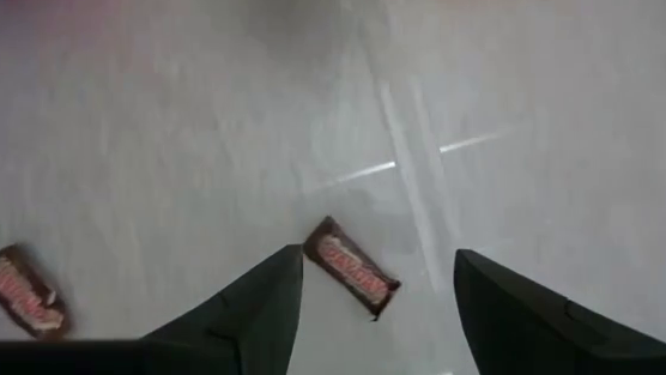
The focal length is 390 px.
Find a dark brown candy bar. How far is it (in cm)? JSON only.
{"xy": [332, 248], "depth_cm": 31.6}
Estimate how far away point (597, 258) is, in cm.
32.8
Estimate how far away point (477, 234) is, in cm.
33.0
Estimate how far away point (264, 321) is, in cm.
7.0
